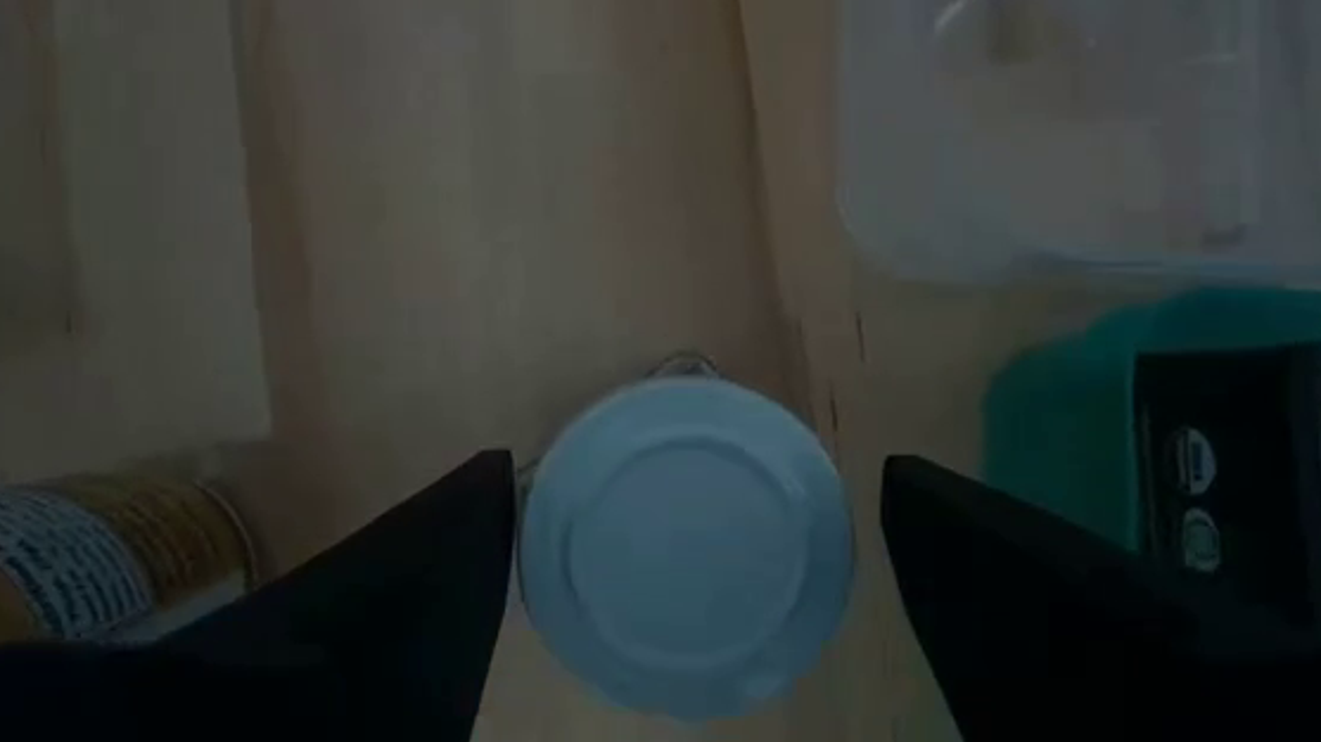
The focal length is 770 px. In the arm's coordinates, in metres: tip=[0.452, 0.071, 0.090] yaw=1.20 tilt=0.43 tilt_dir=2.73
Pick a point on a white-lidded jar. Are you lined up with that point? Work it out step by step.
White-lidded jar: at (686, 548)
Spot straight below the gripper: (713, 481)
Error right in the image ≈ -0.005 m
Error up in the image ≈ -0.007 m
Image right, in the arm's axes = (cos(yaw), sin(yaw)) = (cos(1.20), sin(1.20)) = (0.362, 0.932)
Image up, in the arm's axes = (-sin(yaw), cos(yaw)) = (-0.932, 0.362)
Move = error right × image right + error up × image up = -0.005 × (0.362, 0.932) + (-0.007) × (-0.932, 0.362) = (0.005, -0.007) m
Goal = tip + move = (0.452, 0.071) + (0.005, -0.007) = (0.457, 0.064) m
Distance to move = √(0.005² + (-0.007)²) = 0.009 m
Lined up (within 0.02 m)? 0.009 < 0.02, so yes
